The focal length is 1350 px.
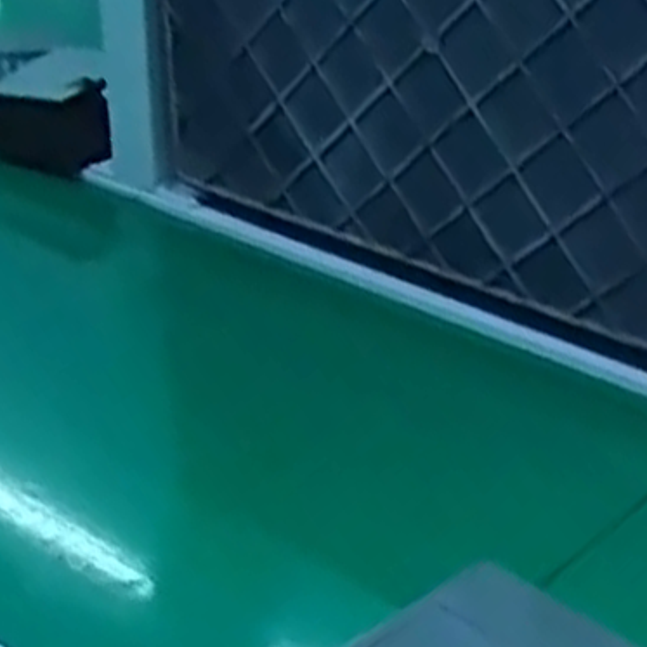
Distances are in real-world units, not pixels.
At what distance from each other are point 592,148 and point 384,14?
12.9cm

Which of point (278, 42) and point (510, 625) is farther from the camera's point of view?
point (278, 42)

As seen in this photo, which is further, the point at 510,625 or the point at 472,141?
the point at 472,141

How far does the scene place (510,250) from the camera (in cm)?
66.0

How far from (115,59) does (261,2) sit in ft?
0.486

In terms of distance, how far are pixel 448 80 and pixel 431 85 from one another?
0.025 metres

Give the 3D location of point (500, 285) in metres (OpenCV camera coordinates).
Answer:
(0.089, -0.019, 0.677)

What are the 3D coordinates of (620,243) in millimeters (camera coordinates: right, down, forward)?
(134, -36, 606)

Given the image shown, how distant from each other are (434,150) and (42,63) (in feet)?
1.245

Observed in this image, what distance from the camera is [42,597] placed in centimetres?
144.3

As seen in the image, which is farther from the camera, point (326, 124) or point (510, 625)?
point (326, 124)

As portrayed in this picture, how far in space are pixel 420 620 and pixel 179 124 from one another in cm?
44.9

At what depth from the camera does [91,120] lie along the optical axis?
0.877 meters

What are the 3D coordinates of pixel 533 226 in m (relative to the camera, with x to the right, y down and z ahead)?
(0.100, -0.046, 0.640)

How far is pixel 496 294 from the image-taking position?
2.213ft

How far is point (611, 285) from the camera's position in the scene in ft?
2.019

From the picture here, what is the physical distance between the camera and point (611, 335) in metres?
0.630

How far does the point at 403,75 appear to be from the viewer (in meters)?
0.674

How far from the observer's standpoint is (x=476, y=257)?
0.692m

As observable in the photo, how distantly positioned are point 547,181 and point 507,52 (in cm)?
6.2

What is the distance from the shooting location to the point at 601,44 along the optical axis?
23.35 inches
